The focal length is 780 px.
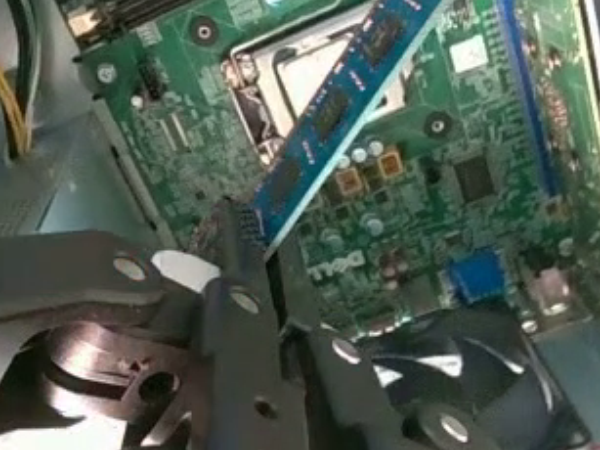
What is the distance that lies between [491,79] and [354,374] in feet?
0.786

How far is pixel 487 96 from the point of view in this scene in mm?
341

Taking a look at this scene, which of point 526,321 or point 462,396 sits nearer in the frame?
point 462,396

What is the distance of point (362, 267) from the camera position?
1.214ft

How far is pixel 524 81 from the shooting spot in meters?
0.332

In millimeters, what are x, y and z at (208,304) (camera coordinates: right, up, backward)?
(-14, -12, -120)

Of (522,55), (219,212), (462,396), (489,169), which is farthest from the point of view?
(489,169)

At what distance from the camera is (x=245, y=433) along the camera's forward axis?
88mm

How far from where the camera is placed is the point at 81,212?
26.8cm

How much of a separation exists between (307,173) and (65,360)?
75mm

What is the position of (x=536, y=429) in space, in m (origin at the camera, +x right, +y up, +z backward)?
(0.076, -0.067, -0.259)

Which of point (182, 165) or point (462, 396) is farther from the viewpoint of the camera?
point (182, 165)

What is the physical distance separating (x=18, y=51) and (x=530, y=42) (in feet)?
0.648

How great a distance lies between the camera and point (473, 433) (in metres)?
0.125

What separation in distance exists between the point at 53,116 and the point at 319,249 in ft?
0.438

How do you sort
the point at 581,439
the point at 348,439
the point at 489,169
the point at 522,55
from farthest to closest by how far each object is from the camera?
the point at 489,169
the point at 522,55
the point at 581,439
the point at 348,439

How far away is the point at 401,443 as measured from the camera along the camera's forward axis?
0.104 meters

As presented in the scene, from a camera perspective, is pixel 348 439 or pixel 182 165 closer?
pixel 348 439

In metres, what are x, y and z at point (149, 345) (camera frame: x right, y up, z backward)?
(-0.022, -0.018, -0.113)

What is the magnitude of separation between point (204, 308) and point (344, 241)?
0.247 meters

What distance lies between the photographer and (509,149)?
0.353 meters

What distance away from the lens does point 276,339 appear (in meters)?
0.117

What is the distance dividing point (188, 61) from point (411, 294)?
150 millimetres
